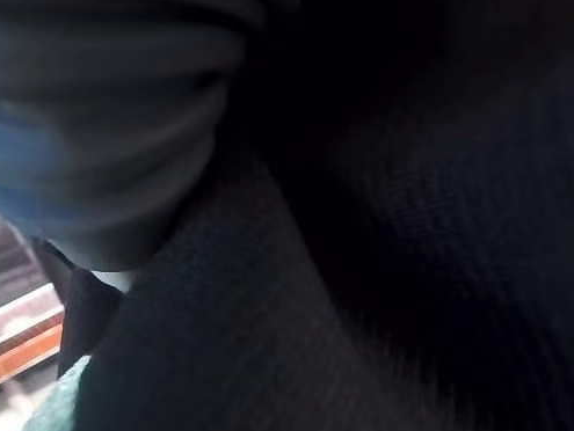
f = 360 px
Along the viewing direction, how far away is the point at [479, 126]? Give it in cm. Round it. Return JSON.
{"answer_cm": 6}
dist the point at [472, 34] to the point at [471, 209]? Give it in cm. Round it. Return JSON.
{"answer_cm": 3}
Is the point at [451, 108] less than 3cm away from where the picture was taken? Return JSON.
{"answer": false}
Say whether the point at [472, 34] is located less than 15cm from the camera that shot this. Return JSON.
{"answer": true}
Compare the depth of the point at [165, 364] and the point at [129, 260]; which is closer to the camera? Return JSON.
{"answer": "point at [165, 364]"}
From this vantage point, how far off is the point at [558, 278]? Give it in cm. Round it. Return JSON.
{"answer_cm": 5}
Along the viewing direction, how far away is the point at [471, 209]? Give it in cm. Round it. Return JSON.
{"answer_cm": 6}
